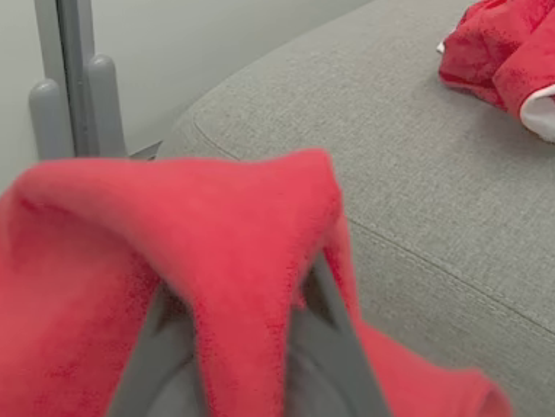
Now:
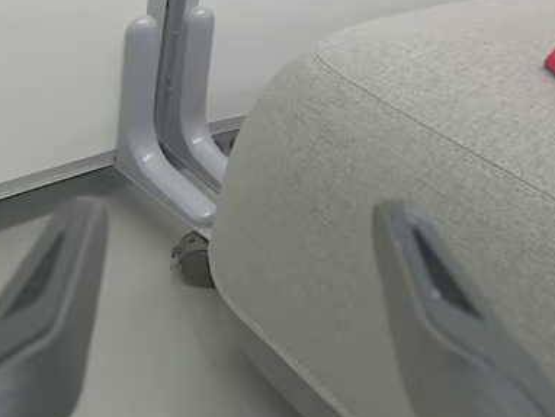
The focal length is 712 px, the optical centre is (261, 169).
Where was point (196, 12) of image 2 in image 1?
[95, 61]
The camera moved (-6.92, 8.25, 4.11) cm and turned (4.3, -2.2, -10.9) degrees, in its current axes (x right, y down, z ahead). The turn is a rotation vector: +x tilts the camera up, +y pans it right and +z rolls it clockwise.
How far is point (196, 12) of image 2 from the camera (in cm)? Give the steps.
In image 1: (95, 61)
Lens distortion: small
Corrected for the turn = (95, 61) rotated by (-4.3, 2.2, 10.9) degrees = (143, 89)
Parallax in y = 89 - 12 = 77 px
Pixels from centre = 89 - 169 = -80 px
Depth = (focal length × move down - pixels from centre × move ahead) / parallax = (712 × 8.25 - (-80) × 4.11) / 77 = (5874 - (-328.8)) / 77 = 6202.8 / 77 = 80.6 cm
